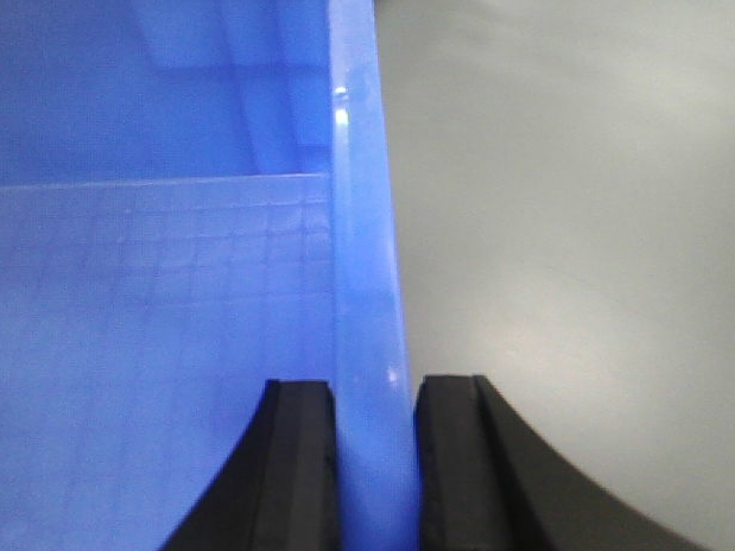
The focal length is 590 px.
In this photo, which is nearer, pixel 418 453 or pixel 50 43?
pixel 418 453

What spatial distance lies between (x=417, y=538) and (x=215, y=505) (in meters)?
0.038

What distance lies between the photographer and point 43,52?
309mm

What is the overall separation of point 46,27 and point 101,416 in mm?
195

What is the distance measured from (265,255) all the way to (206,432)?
3.72 inches

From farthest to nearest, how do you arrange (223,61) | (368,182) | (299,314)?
(299,314) → (223,61) → (368,182)

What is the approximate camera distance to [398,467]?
102 mm

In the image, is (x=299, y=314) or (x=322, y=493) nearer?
(x=322, y=493)

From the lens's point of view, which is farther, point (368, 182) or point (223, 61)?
point (223, 61)

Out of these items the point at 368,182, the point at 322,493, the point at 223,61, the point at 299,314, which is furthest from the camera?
the point at 299,314

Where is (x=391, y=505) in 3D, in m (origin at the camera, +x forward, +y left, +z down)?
(0.100, -0.004, 0.038)

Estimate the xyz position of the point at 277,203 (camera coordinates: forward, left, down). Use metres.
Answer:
(0.316, 0.049, -0.039)

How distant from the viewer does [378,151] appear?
0.114 metres

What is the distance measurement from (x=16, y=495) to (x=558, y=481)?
279 mm

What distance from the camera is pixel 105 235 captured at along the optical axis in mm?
309

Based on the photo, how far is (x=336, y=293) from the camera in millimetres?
113

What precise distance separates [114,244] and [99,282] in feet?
0.074

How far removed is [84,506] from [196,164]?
0.176m

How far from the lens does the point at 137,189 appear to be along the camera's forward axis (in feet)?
1.070

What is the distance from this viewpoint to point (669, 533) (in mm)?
69

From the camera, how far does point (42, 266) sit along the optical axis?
1.002 ft

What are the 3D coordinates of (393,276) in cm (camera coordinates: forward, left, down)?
(11.5, -0.5, 0.0)

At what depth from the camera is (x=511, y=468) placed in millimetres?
79
